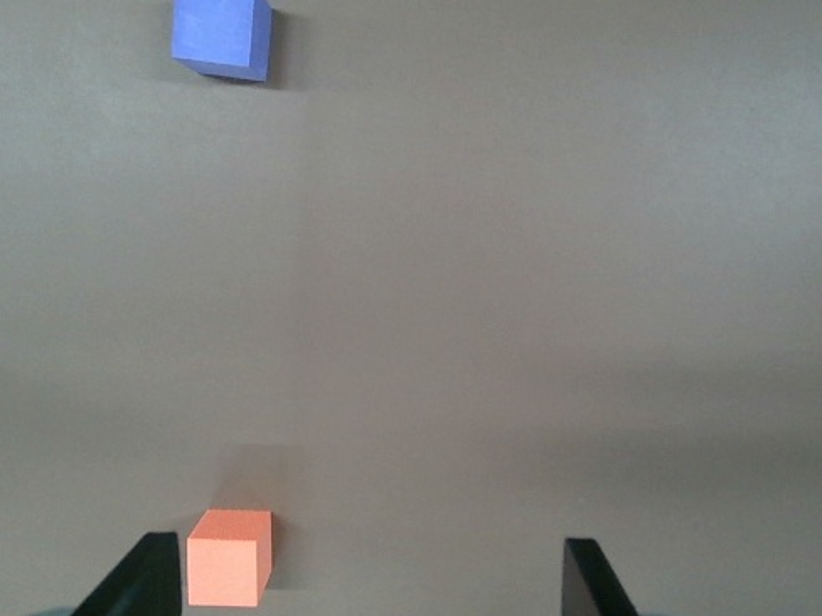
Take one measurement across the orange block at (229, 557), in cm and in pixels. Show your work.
Actual size ≈ 8.1 cm
Endpoints: (228, 604), (231, 510)
Apparent size = √((231 − 228)² + (604 − 510)²) = 94 px
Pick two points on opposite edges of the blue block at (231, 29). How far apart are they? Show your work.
Actual size ≈ 7.2 cm
Endpoints: (174, 22), (269, 34)
Apparent size = √((269 − 174)² + (34 − 22)²) = 96 px
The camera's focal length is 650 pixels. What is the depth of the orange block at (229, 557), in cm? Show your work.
Depth = focal length × actual size ÷ apparent size = 650 × 8.1 ÷ 94 = 56.0 cm
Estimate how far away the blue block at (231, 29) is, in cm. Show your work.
Depth = focal length × actual size ÷ apparent size = 650 × 7.2 ÷ 96 = 48.8 cm
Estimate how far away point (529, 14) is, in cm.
54.3
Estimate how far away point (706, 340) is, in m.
0.593
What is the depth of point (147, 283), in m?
0.576
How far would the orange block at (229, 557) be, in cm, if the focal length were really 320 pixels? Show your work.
Depth = focal length × actual size ÷ apparent size = 320 × 8.1 ÷ 94 = 27.6 cm
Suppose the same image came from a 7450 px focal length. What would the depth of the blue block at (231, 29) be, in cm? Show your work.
Depth = focal length × actual size ÷ apparent size = 7450 × 7.2 ÷ 96 = 558.8 cm
